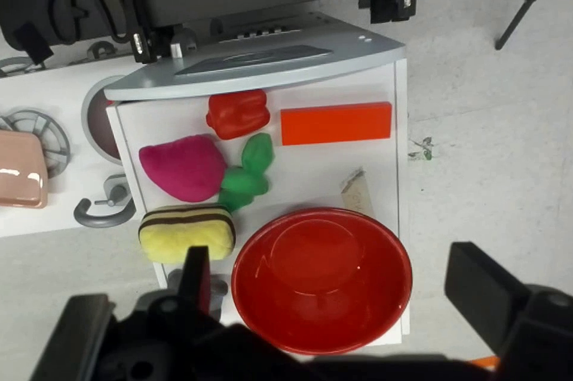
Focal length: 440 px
I'd like to know the width of the orange block located at (349, 123).
a: 1.4 cm b: 3.0 cm c: 6.2 cm d: 12.9 cm
b
The orange block located at (349, 123), length end to end?
a: 8.9 cm b: 4.3 cm
a
Which object, the red pepper located at (237, 115) or the bowl located at (322, 267), has more distance to the camera?
a: the bowl b: the red pepper
a
dist the bowl located at (322, 267) to the red pepper located at (237, 115)?
a: 38.6 cm b: 18.4 cm c: 26.6 cm d: 55.9 cm
b
